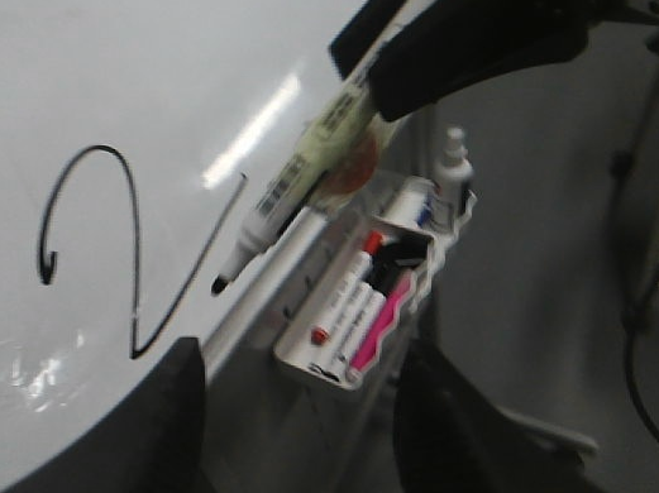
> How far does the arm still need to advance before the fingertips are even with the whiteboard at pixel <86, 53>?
12 in
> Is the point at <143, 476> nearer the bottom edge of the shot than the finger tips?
Yes
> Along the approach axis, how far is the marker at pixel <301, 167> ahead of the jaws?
4 in
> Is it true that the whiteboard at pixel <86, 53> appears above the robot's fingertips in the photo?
Yes
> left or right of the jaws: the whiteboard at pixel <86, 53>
Left
